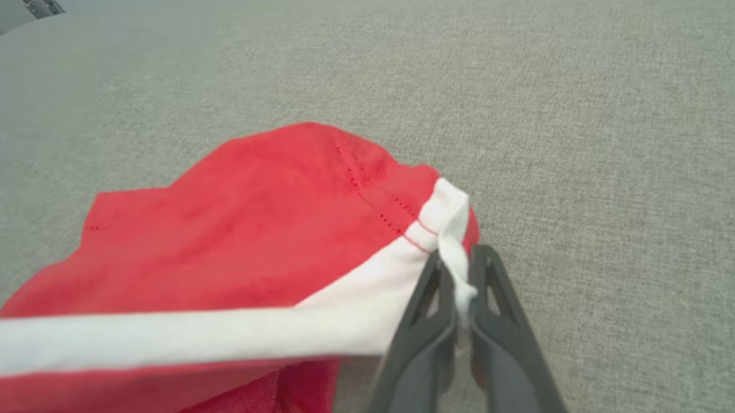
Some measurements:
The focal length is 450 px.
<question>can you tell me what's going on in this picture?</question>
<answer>a dark gripper is at the edge of a red and white piece of fabric lying on a plain grey surface.</answer>
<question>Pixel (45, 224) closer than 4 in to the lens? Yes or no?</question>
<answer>No</answer>
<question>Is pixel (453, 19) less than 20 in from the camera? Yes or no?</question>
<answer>Yes</answer>
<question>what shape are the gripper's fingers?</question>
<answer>they're long and narrow, tapering toward the tips.</answer>
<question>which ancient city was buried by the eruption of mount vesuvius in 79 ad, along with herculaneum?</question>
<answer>pompeii</answer>
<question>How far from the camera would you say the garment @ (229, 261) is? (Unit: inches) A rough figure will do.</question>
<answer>6 in</answer>
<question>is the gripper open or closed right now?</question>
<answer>mostly closed, pinching the fabric</answer>
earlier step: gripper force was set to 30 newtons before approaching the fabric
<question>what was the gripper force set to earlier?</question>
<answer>30 newtons</answer>
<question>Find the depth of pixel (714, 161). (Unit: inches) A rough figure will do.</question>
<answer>6 in</answer>
